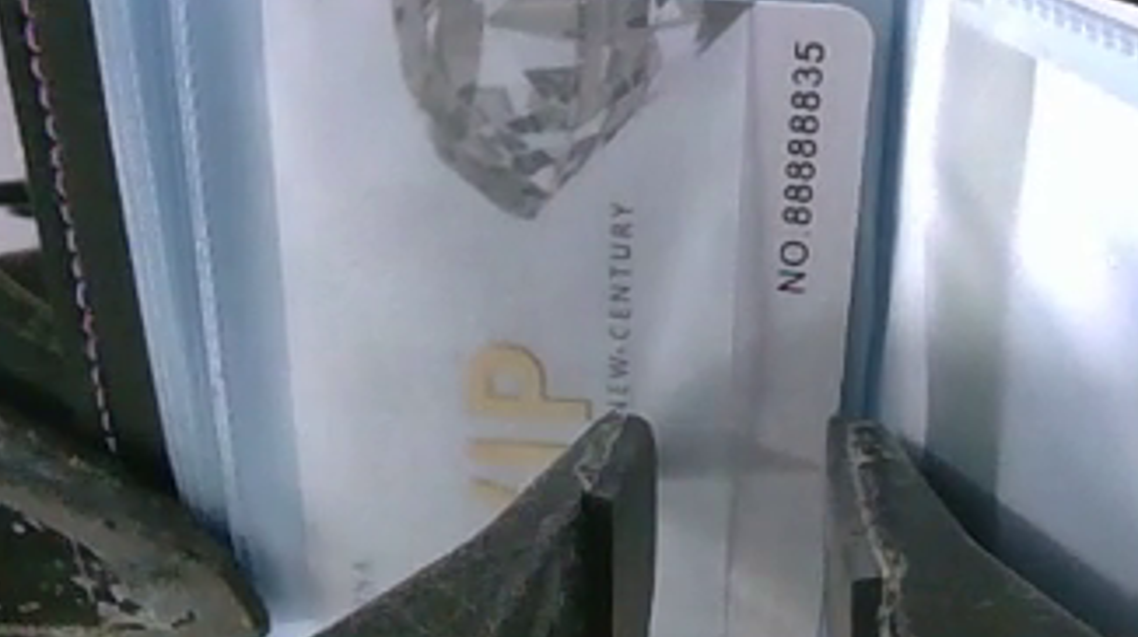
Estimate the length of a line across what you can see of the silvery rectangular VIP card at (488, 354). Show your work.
Physical size ≈ 5.3 cm
Opposite edges: (288, 338), (839, 383)
Size in the image = √((839 − 288)² + (383 − 338)²) = 553 px
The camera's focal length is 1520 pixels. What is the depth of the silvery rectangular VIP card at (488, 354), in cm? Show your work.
Distance from the camera = focal length × physical size ÷ size in the image = 1520 × 5.3 ÷ 553 = 14.6 cm
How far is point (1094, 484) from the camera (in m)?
0.12
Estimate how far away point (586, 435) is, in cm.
13.9
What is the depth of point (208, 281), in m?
0.14
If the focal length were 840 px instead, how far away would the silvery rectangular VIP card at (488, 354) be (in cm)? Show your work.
Distance from the camera = focal length × physical size ÷ size in the image = 840 × 5.3 ÷ 553 = 8.1 cm
